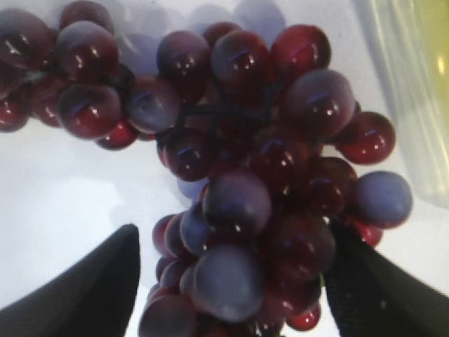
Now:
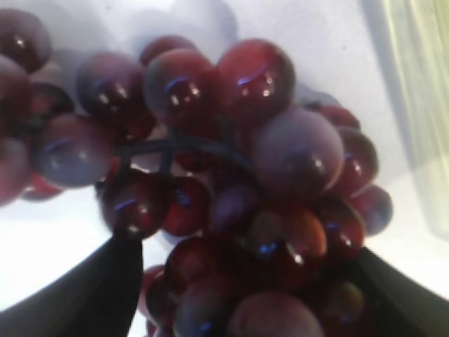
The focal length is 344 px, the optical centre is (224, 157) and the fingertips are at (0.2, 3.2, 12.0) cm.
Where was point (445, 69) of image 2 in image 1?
[422, 53]
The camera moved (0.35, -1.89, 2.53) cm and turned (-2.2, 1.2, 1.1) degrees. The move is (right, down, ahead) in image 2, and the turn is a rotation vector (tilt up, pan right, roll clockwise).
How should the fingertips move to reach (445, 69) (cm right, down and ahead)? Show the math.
In image 1: (422, 53)
Lens distortion: small
With the camera's turn undone = (422, 53) rotated by (2.2, -1.2, -1.1) degrees = (413, 36)
Disparity in y = 36 - 69 = -33 px
Pixels from centre = 36 - 157 = -121 px
Depth = (focal length * move down - pixels from centre * move ahead) / disparity = (344 * (-1.89) - (-121) * 2.53) / (-33) = (-650.16 - (-306.13)) / (-33) = -344.03 / (-33) = 10.4 cm
Right of the camera = (x - centre x) * depth / focal length = (445 - 224) * 10.4 / 344 = 6.7 cm
Down from the camera = (y - centre y) * depth / focal length = (69 - 157) * 10.4 / 344 = -2.7 cm
Offset = (right, down, depth) - fingertips = (6.7, -2.7, 10.4) - (0.2, 3.2, 12.0) = (6.5, -5.9, -1.6) cm
Would closing now pinch that exact spot? no
